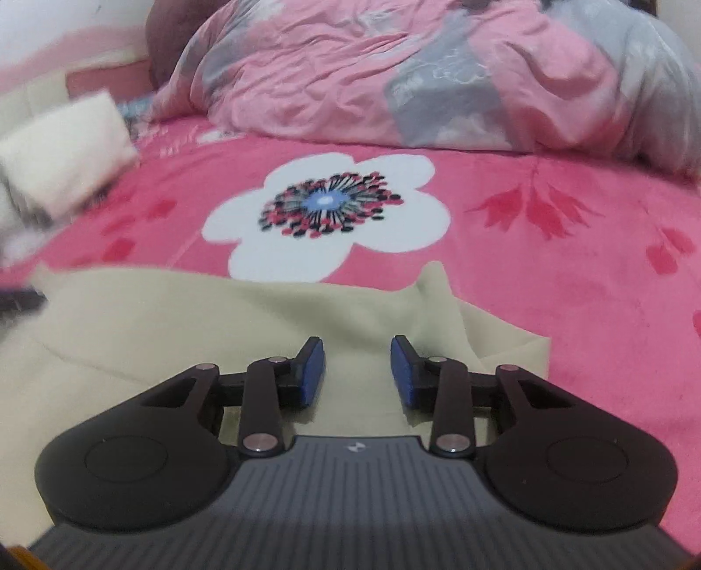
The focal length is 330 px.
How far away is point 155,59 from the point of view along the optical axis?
0.93 meters

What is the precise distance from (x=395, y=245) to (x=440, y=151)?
0.20 metres

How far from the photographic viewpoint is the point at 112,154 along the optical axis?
47.2 centimetres

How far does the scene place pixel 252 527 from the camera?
0.115 ft

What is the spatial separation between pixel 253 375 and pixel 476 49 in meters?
0.45

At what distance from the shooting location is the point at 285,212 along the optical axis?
1.008ft

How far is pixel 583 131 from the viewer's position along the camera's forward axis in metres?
0.32

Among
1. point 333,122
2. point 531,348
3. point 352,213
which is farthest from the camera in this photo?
point 333,122

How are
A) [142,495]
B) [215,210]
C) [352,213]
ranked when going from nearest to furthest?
1. [142,495]
2. [352,213]
3. [215,210]

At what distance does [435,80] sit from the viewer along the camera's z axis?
0.36 meters

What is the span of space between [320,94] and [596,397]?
48.1 centimetres

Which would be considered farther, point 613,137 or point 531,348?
point 613,137

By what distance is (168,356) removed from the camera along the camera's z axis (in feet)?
0.41

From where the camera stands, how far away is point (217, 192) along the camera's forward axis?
0.37 metres

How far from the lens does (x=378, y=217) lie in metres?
0.28

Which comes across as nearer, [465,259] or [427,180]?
[465,259]

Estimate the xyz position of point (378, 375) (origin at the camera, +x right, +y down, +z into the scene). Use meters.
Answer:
(0.009, 0.042, 0.127)

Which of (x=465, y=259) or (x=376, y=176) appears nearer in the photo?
(x=465, y=259)

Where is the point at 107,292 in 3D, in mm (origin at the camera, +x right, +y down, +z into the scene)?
(-137, 12, 141)

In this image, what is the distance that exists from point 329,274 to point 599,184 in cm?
33.8

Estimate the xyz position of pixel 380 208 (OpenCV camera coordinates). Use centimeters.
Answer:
(2.3, -5.7, 29.3)

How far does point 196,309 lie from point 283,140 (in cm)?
41.0

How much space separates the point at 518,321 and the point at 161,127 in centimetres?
109.9
